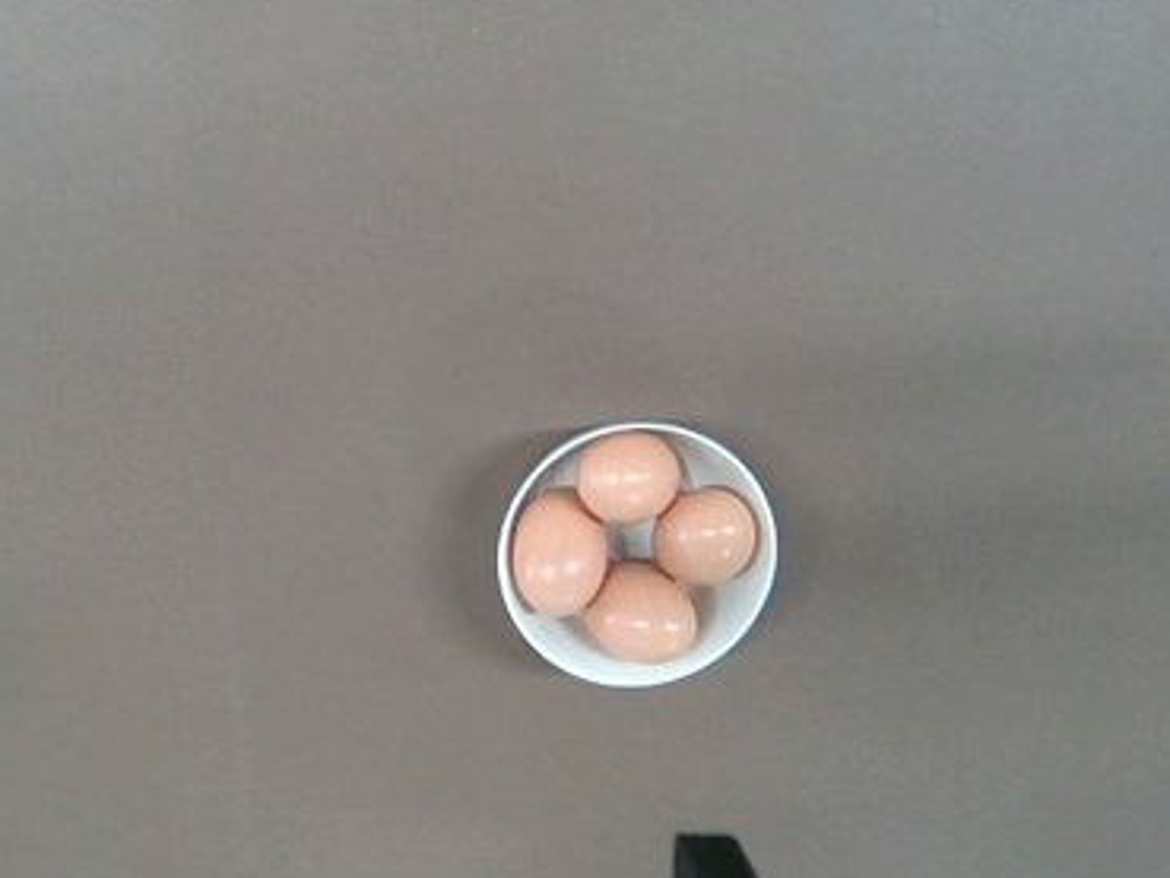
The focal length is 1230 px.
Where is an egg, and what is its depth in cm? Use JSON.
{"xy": [562, 543], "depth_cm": 51.7}
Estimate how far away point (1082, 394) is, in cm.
54.9
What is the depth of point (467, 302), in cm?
54.1
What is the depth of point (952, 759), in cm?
59.0
